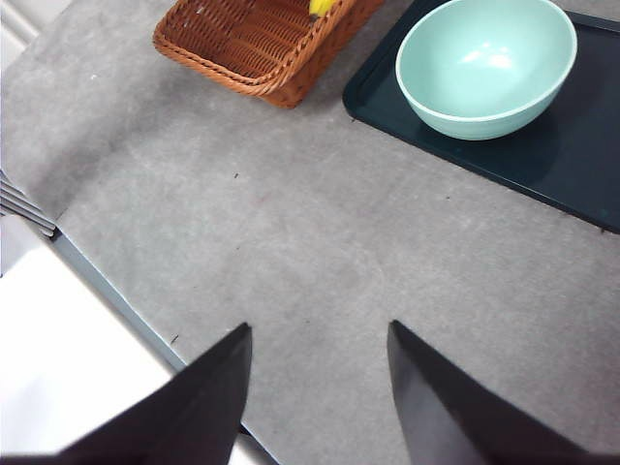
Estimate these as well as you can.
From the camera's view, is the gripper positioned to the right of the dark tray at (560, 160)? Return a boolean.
False

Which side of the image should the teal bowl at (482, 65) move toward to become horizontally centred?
left

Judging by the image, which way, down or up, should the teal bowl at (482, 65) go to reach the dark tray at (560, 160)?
down

